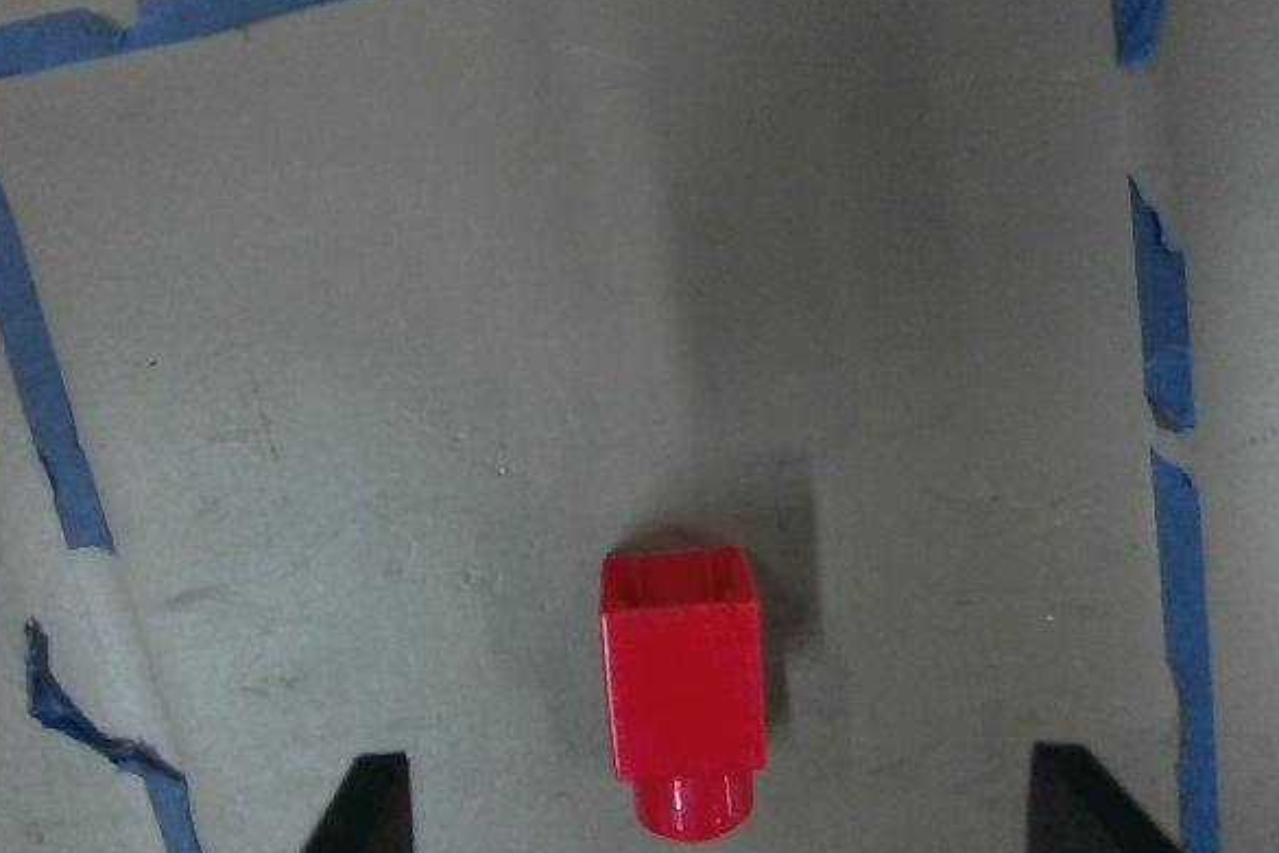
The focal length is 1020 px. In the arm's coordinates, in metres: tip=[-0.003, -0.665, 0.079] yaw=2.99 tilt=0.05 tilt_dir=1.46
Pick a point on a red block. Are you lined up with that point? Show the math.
Red block: at (682, 614)
Where the gripper would land: (699, 667)
Offset right in the picture ≈ -0.004 m
Offset up in the picture ≈ 0.011 m
Picture right, in the arm's axes = (cos(yaw), sin(yaw)) = (cos(2.99), sin(2.99)) = (-0.989, 0.151)
Picture up, in the arm's axes = (-sin(yaw), cos(yaw)) = (-0.151, -0.989)
Move = offset right × picture right + offset up × picture up = -0.004 × (-0.989, 0.151) + 0.011 × (-0.151, -0.989) = (0.002, -0.011) m
Goal = tip + move = (-0.003, -0.665) + (0.002, -0.011) = (-0.001, -0.676) m
Distance to move = √(0.002² + (-0.011)²) = 0.011 m
Lined up (within 0.02 m)? 0.011 < 0.02, so yes
